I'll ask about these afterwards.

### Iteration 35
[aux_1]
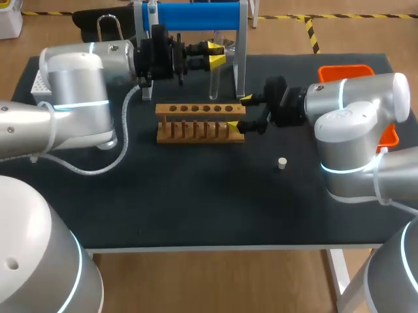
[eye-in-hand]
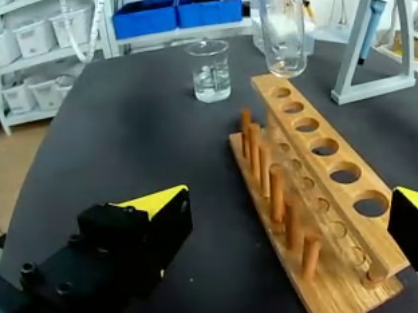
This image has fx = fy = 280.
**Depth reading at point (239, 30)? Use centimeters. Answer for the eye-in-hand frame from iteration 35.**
about 209.8 centimetres

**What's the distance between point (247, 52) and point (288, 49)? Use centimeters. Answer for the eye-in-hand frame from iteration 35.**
about 50.5 centimetres


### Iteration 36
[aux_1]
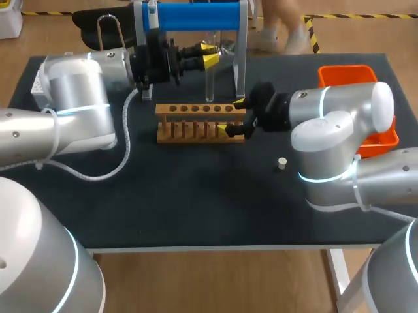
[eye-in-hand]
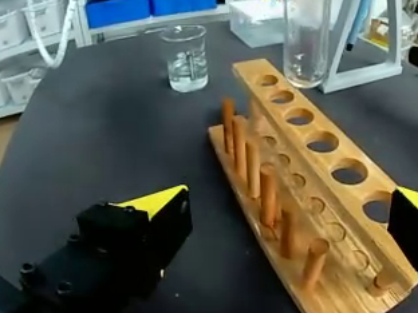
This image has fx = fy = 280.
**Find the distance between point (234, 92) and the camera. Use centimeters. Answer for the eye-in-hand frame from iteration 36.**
about 38.8 centimetres

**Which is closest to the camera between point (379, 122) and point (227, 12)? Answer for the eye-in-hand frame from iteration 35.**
point (379, 122)

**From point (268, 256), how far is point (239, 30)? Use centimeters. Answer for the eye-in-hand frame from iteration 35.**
about 217.3 centimetres

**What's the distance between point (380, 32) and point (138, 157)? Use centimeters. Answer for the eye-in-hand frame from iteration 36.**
about 217.1 centimetres

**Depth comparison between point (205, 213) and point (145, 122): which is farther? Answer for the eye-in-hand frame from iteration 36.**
point (145, 122)

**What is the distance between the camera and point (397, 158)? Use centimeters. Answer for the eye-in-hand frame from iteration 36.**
about 25.0 centimetres

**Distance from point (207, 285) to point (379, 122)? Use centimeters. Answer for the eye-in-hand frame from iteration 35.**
about 29.9 centimetres

